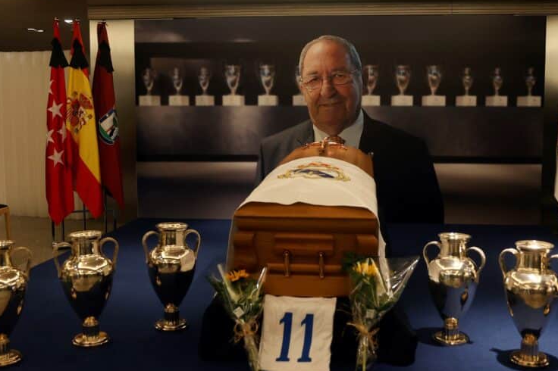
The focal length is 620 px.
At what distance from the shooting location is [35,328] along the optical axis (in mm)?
2288

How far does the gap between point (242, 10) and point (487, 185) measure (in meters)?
2.82

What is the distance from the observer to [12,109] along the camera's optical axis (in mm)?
8153

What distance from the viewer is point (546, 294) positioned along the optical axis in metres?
1.77

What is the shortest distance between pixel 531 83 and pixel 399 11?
1.38 meters

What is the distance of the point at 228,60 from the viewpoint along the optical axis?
619 centimetres

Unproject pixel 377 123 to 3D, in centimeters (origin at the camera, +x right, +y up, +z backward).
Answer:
(74, 46, -466)

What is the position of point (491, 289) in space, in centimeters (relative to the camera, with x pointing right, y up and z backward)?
(98, -48, -283)

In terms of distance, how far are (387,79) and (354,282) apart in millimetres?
4513

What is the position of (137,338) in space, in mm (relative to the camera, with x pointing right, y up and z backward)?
(-479, -521, -2144)

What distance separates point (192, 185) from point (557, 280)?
15.5ft

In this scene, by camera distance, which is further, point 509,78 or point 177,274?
point 509,78

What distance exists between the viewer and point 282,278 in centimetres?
188

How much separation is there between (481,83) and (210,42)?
262 centimetres

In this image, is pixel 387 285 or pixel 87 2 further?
pixel 87 2

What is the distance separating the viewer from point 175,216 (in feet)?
20.4

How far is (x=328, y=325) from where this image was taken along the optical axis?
1807mm

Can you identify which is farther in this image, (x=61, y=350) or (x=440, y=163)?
(x=440, y=163)

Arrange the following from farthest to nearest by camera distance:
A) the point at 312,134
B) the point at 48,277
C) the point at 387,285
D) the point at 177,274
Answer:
the point at 312,134 > the point at 48,277 > the point at 177,274 > the point at 387,285

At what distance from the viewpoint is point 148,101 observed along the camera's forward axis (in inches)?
241

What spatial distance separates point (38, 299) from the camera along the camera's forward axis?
271 cm

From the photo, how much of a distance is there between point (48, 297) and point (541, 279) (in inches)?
79.3

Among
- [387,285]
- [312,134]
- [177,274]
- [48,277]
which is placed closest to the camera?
[387,285]
